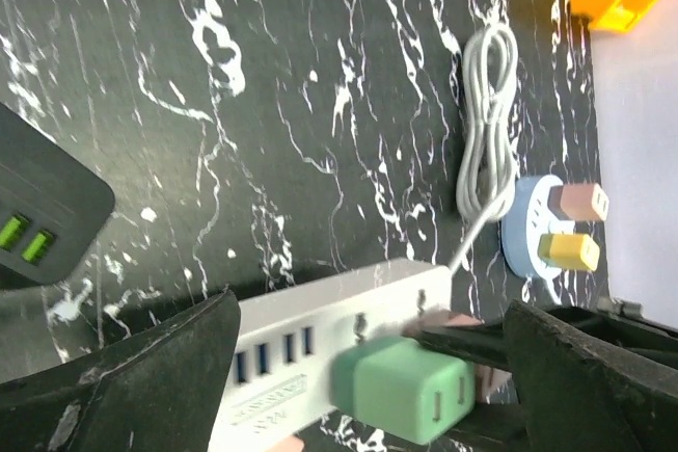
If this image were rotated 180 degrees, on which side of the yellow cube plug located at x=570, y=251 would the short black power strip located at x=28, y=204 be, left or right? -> Right
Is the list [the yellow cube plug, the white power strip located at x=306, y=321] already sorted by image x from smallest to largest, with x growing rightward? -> No
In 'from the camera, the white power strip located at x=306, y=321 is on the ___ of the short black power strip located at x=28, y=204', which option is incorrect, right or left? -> Left
